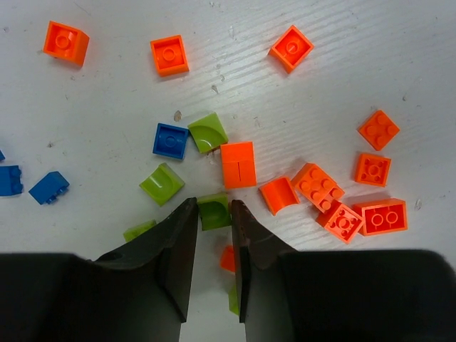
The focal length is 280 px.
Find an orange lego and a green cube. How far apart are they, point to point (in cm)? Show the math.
Orange lego: at (67, 43), depth ≈ 13.5 cm
Green cube: at (164, 183), depth ≈ 14.2 cm
Offset across the image ≈ 8.3 cm
Depth offset = 14.2 - 13.5 = 0.7 cm
Distance = √(offset across the image² + depth offset²) = √(8.3² + 0.7²) = 8.3 cm
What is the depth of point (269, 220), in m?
0.155
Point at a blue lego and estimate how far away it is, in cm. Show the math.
Position in the image: (53, 185)
Edges: (37, 200), (62, 177)
Size in the image = √((62 - 37)² + (200 - 177)²) = 34 px
Real size ≈ 1.7 cm
Distance from the camera = focal length · real size / size in the image = 280 · 1.7 / 34 = 14.0 cm
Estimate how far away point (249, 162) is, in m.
0.137
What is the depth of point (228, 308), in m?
0.159
